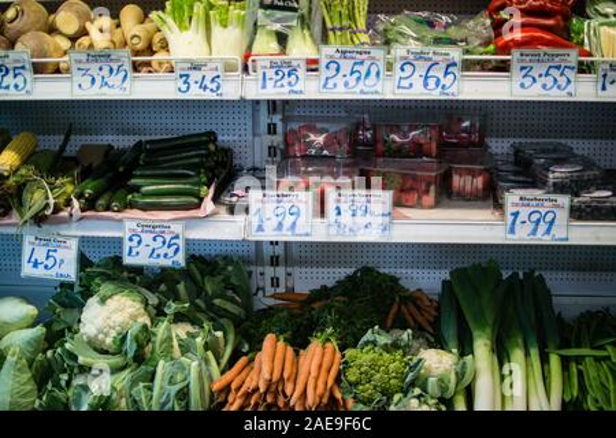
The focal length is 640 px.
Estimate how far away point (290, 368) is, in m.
1.675
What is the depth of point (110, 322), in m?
1.802
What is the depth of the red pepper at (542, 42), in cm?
166.8
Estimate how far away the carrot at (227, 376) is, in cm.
170.6
